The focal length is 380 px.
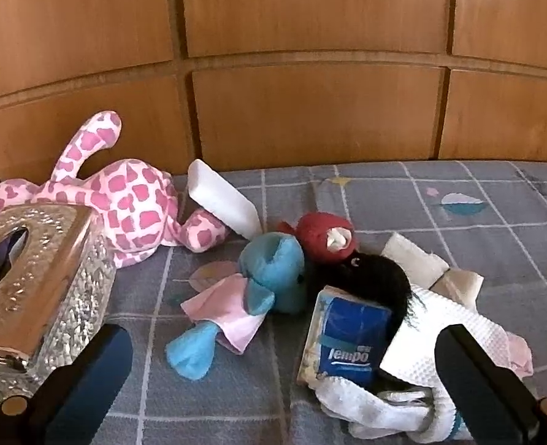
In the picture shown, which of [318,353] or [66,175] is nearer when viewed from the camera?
[318,353]

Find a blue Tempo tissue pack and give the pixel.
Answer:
(346, 342)

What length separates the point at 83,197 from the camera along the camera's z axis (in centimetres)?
31.0

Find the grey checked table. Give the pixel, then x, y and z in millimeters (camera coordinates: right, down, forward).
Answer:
[505, 228], at (293, 9, 414)

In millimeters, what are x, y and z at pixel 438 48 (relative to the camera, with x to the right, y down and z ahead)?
(246, -260, 483)

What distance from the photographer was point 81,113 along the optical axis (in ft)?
1.663

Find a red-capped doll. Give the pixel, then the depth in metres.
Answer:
(327, 237), 0.337 metres

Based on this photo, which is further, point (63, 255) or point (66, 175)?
point (66, 175)

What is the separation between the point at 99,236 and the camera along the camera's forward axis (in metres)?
0.305

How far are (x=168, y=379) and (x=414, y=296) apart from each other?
19.9 cm

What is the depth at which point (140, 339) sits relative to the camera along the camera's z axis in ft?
1.020

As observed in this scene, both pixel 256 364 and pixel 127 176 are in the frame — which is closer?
pixel 256 364

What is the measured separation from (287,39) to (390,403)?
1.481 feet

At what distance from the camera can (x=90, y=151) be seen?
1.193 ft

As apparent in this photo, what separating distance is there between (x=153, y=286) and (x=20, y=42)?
0.428 m

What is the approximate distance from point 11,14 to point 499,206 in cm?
76.1

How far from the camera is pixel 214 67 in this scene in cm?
49.4

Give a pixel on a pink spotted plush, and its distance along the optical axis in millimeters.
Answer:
(125, 204), 322 millimeters

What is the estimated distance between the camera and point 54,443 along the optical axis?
62 millimetres

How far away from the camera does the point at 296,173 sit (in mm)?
532

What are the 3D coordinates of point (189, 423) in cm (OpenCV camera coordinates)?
(-6.2, 14.8, 24.6)
